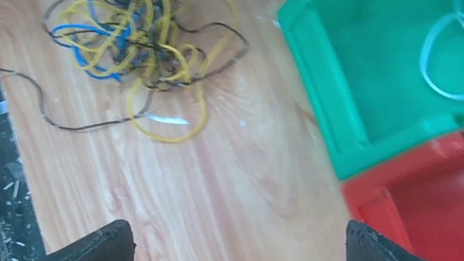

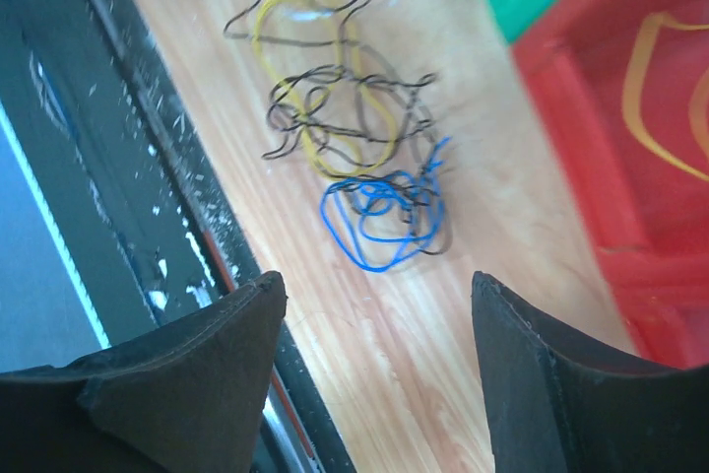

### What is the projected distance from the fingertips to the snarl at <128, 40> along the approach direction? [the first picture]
18.6 cm.

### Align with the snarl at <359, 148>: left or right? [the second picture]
Left.

